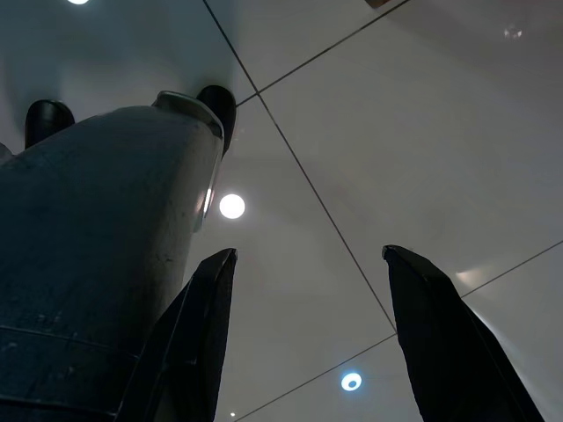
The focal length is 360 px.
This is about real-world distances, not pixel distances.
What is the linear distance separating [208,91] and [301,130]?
6.52 inches

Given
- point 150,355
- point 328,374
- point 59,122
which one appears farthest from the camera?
point 328,374

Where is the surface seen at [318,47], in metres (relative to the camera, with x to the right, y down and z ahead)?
(0.060, -0.260, 0.587)

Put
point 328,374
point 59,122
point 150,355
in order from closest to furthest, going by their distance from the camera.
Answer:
1. point 150,355
2. point 59,122
3. point 328,374

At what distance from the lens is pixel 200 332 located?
2.83 inches

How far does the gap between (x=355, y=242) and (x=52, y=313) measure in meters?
0.640

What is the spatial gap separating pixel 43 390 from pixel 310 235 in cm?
61.2

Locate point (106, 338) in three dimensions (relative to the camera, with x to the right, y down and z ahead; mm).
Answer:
(-40, 30, 82)

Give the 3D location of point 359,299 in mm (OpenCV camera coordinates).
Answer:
(157, 187, 723)

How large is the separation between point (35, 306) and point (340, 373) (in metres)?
0.796

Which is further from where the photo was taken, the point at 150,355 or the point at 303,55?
the point at 303,55

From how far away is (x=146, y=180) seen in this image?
12.4 centimetres

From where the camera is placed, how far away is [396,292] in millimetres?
103

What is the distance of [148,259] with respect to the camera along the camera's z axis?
0.333ft

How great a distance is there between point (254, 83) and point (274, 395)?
0.650 meters

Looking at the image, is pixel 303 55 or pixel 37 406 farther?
pixel 303 55

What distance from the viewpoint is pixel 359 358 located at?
767mm

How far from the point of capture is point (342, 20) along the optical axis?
1.903ft

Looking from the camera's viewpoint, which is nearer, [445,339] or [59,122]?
[445,339]

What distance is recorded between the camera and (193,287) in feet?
0.271

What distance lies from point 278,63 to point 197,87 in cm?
13.8

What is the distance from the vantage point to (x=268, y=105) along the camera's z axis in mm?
602

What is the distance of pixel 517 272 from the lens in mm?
785
